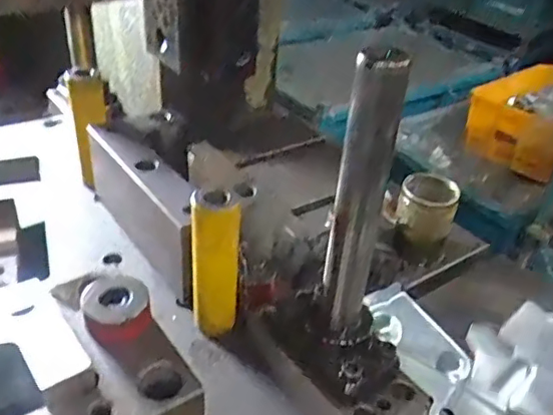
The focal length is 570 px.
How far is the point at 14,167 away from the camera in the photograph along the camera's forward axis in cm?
75.3

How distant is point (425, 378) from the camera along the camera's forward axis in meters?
0.636

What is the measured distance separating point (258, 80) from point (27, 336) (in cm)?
85.2

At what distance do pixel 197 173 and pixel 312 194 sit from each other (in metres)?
0.210

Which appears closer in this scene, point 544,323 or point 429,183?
point 544,323

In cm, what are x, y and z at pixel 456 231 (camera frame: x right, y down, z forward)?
(26.9, 3.5, 85.6)

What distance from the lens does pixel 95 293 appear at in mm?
396

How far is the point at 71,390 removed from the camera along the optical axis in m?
0.341

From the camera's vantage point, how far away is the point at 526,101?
8.470 feet

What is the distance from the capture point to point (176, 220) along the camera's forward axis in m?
0.519

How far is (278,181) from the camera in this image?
0.978 metres

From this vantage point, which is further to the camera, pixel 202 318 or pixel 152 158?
pixel 152 158

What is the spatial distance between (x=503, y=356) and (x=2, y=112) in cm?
194.4

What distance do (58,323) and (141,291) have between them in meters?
0.057

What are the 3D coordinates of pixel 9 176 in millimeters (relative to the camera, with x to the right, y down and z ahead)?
(-347, -40, 755)

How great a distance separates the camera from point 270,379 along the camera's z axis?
1.639ft

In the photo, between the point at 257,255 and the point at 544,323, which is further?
the point at 257,255

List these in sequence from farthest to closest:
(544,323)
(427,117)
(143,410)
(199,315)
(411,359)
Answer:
(427,117) > (411,359) > (199,315) > (544,323) > (143,410)

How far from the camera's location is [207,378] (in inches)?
19.33

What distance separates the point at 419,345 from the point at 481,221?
1.263m

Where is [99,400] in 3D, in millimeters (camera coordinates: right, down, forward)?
(-107, 117, 350)

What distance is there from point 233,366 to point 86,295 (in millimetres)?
166

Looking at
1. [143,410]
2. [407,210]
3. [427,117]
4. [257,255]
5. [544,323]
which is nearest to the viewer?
[143,410]
